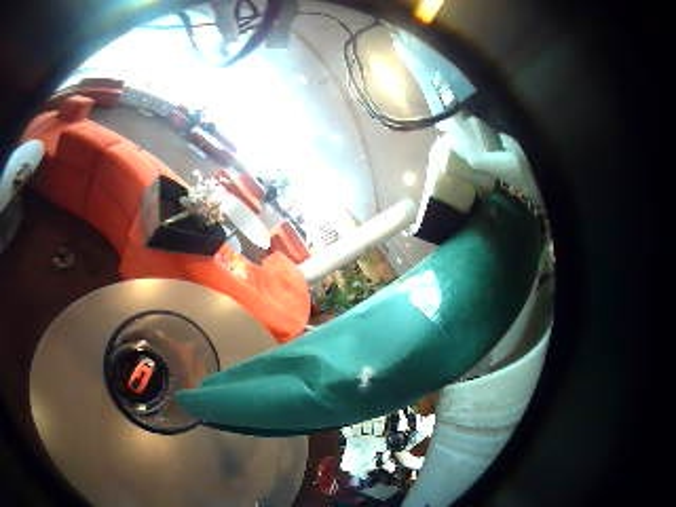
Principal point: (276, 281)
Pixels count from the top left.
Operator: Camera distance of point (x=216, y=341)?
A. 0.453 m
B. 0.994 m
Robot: A
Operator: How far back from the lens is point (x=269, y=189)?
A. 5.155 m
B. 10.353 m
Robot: A
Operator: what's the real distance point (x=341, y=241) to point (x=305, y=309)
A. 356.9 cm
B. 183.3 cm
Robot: B
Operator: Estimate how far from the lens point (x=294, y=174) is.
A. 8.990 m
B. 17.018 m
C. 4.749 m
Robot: C
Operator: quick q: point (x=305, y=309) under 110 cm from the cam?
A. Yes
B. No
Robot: B
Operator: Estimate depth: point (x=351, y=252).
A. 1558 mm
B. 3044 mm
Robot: B
